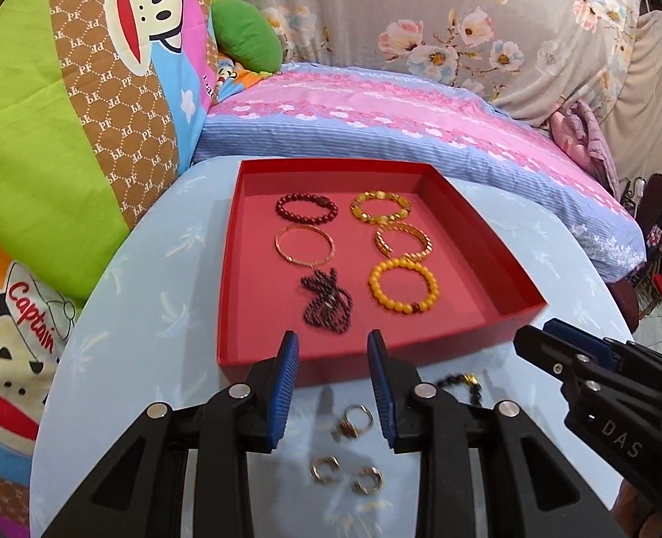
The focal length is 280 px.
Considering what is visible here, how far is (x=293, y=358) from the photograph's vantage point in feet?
0.349

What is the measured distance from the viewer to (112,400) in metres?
0.141

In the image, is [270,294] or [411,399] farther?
[270,294]

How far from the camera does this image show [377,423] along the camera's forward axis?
0.536ft

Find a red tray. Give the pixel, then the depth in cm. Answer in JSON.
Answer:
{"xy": [478, 223], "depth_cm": 25.8}

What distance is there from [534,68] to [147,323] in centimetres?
148.4

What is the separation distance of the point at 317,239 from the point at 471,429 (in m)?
0.234

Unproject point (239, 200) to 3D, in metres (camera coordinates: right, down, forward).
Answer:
(-0.090, -0.067, 0.262)

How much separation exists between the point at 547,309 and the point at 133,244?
45.6cm

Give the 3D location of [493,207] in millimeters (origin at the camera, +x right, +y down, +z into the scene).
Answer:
(248, -93, 372)

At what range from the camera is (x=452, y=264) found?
0.272m

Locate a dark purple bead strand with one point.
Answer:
(327, 303)

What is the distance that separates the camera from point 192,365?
175 mm

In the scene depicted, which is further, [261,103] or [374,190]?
[261,103]

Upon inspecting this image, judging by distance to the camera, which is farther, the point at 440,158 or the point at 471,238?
the point at 440,158

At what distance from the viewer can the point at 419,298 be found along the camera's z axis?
0.237 meters

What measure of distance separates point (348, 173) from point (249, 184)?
11.8 centimetres

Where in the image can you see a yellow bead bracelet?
[403,285]

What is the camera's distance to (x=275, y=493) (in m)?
0.125

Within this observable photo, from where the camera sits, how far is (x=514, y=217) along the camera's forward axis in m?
0.362
